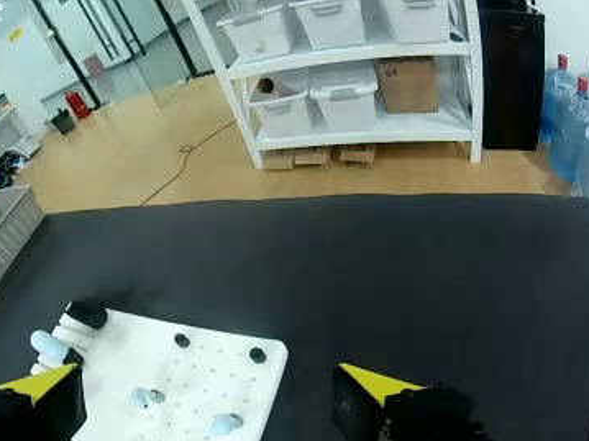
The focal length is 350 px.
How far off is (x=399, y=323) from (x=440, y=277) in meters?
0.06

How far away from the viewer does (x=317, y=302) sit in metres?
0.31

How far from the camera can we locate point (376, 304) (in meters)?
0.30

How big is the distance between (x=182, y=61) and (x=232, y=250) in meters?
3.59

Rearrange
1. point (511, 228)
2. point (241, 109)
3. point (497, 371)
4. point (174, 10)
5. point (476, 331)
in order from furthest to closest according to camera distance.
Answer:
point (174, 10) → point (241, 109) → point (511, 228) → point (476, 331) → point (497, 371)

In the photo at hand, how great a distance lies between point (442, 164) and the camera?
5.119ft

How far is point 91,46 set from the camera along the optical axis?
3182mm

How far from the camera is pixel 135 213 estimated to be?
0.50 m

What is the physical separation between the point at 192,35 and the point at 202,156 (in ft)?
6.10

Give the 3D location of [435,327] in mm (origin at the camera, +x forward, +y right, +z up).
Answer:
(269, 124, -86)

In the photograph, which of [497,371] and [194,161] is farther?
[194,161]

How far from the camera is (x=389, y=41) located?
127.0 cm

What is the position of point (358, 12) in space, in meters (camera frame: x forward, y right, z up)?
(1.189, 0.294, 0.822)

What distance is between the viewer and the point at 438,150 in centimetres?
164.6

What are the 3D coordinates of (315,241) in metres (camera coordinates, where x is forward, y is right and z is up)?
(0.370, 0.023, -0.022)

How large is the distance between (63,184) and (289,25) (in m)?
2.33

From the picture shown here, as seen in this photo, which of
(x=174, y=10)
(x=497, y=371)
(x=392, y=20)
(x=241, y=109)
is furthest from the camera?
(x=174, y=10)

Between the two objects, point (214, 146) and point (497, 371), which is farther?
point (214, 146)

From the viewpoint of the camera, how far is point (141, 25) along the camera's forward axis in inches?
116.62

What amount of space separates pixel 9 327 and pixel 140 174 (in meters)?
1.99

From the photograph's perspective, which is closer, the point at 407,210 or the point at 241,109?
the point at 407,210

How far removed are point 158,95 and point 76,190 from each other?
4.972 feet

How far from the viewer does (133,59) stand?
3.00 metres
